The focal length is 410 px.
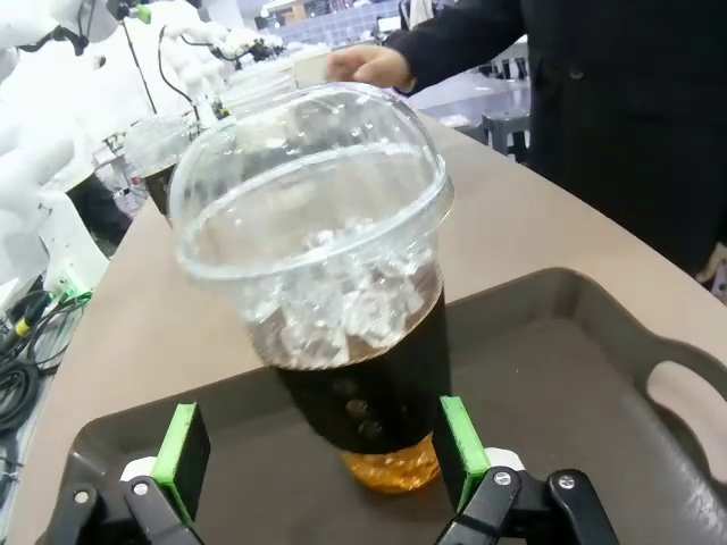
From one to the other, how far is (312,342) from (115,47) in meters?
2.90

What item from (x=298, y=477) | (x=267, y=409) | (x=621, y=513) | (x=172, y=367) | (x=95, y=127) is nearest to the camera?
(x=621, y=513)

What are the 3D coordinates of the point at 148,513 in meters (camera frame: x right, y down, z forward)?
(-0.047, 0.050, 0.070)

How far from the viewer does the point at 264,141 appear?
110 millimetres

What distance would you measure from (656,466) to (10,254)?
312.1 centimetres

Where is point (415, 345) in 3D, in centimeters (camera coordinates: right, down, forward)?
(1.6, 2.0, 12.9)

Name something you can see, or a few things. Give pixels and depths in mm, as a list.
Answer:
- dome-lidded iced coffee (318, 285): 108 mm

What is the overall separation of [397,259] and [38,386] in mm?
803

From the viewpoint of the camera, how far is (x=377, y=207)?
0.355 feet

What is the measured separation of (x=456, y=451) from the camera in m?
0.10

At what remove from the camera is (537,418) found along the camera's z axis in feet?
0.68

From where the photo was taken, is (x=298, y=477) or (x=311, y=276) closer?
(x=311, y=276)

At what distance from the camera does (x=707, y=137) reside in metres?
0.31

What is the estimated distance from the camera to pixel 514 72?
16.015ft

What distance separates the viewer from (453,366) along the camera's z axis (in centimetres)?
25.1

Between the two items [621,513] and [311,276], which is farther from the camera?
[621,513]

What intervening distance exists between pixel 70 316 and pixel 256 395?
784 mm

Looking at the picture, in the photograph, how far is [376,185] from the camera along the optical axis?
0.11 meters
